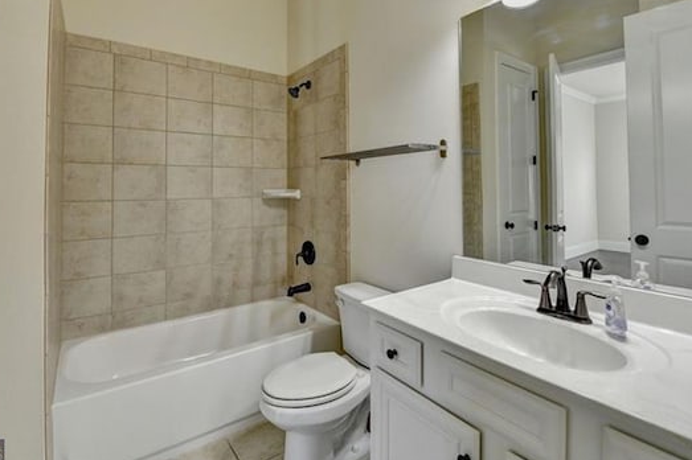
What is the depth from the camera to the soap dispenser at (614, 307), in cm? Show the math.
Edges: (615, 281), (615, 339)
True span across the line of sight ~ 14.7 cm
Apparent span = 339 - 281 = 58 px
Focal length ~ 340 px
Depth = focal length * true span / apparent span = 340 * 14.7 / 58 = 86.2 cm
